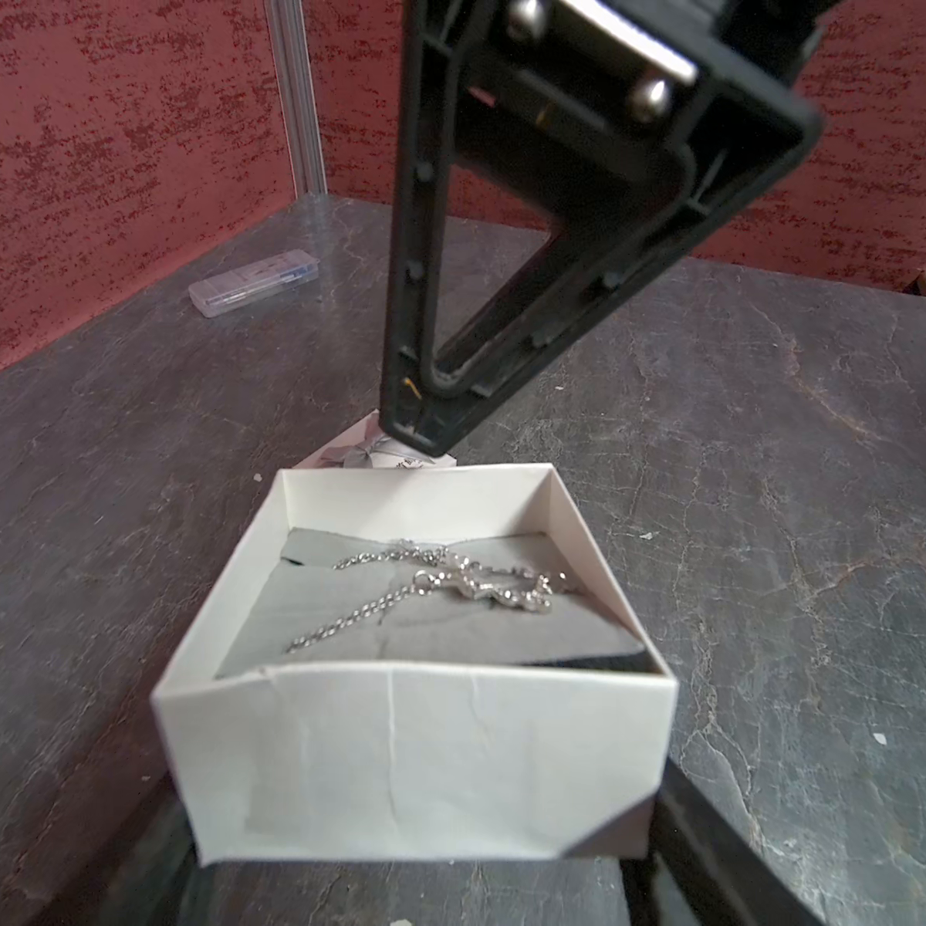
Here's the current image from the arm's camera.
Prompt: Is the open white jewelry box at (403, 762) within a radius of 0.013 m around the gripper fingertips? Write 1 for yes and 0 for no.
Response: 0

